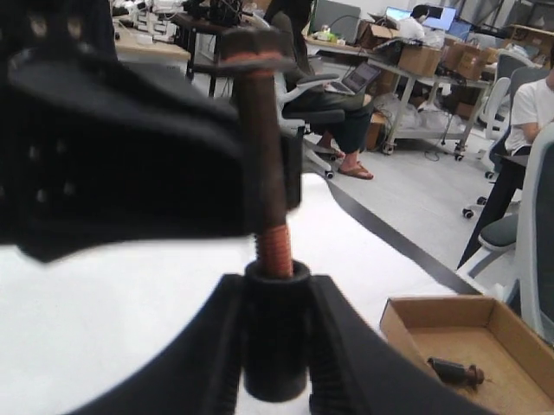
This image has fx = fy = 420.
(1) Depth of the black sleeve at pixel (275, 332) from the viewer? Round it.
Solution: 10 centimetres
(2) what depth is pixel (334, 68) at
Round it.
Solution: 346 centimetres
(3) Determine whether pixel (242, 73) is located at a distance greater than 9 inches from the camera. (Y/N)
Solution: N
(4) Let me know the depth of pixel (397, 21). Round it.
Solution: 365 centimetres
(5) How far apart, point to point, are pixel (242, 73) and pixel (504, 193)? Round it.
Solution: 156 centimetres
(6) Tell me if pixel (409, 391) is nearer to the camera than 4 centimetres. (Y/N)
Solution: N
